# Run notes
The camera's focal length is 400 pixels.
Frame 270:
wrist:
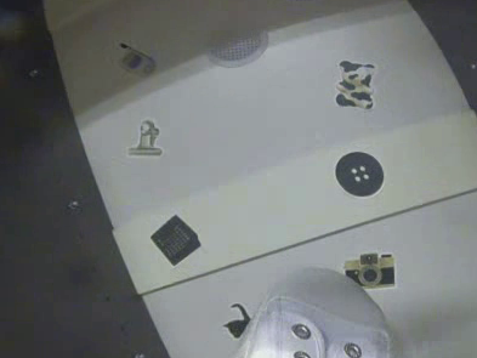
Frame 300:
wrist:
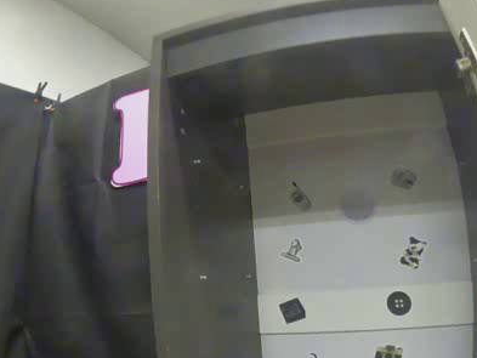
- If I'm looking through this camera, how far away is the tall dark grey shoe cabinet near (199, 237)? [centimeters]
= 46.4
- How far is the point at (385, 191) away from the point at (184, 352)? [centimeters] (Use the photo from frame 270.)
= 23.7
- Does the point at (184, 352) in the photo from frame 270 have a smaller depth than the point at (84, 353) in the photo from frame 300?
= Yes.
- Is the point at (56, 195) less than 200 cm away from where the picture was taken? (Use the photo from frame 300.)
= Yes.
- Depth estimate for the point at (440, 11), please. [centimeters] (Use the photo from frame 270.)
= 27.0
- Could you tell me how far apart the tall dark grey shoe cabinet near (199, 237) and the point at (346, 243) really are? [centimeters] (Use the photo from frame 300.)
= 25.6
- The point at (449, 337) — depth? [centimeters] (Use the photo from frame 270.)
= 27.7
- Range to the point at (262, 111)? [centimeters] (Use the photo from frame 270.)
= 33.7
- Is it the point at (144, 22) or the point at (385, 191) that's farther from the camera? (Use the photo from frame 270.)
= point at (144, 22)
